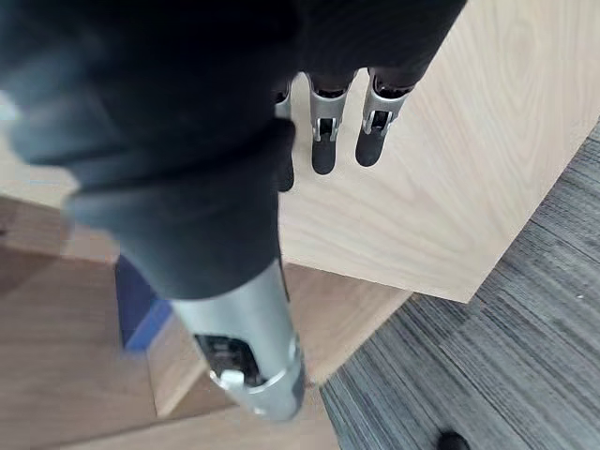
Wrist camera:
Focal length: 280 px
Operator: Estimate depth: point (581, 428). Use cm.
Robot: It's roughly 44.7 centimetres from the lens.
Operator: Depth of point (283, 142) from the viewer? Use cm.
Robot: I'd say 6.1 centimetres.
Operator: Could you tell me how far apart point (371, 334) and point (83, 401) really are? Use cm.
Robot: Looks like 59.6 centimetres.
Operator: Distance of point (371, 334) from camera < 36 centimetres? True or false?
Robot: false
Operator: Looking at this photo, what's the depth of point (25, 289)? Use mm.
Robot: It's about 481 millimetres away.
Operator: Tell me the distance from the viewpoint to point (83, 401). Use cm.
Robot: About 41.0 centimetres from the camera.
